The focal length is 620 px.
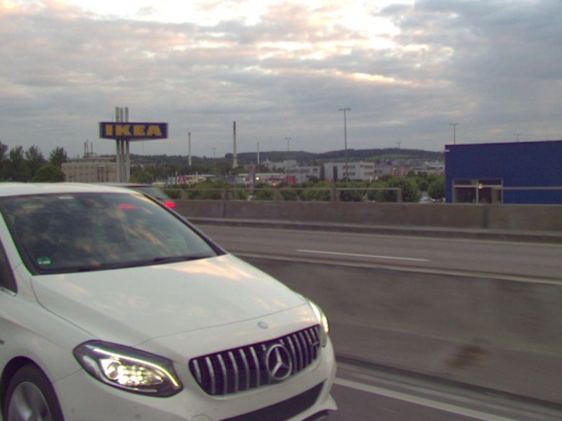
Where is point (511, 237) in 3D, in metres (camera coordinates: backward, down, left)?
(-13.87, 0.57, -5.16)

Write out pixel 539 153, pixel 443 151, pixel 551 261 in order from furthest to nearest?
pixel 443 151, pixel 539 153, pixel 551 261

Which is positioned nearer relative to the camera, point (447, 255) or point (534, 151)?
point (447, 255)

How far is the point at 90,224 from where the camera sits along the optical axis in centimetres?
543

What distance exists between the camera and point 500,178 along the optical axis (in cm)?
5116

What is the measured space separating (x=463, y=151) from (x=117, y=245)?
50.9 meters

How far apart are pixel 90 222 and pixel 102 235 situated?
8.1 inches

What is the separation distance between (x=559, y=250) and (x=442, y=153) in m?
42.9

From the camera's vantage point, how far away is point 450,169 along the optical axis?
53.7 metres

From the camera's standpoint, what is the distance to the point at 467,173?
173ft

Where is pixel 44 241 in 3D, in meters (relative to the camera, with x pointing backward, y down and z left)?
(-5.02, 0.24, 1.92)

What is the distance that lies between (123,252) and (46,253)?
26.1 inches

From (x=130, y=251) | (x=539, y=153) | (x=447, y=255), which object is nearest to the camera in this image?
(x=130, y=251)

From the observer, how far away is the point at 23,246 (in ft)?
16.7

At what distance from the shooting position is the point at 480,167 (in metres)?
52.2

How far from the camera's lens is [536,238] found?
13533 mm

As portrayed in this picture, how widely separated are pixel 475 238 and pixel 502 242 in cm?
69

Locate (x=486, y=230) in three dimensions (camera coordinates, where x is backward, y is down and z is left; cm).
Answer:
(-1489, 47, -495)

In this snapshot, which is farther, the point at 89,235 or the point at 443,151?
the point at 443,151

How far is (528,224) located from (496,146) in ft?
129

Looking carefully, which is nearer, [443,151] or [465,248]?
[465,248]

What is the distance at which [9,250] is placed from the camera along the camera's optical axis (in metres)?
5.46

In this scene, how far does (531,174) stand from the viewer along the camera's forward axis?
49785 millimetres
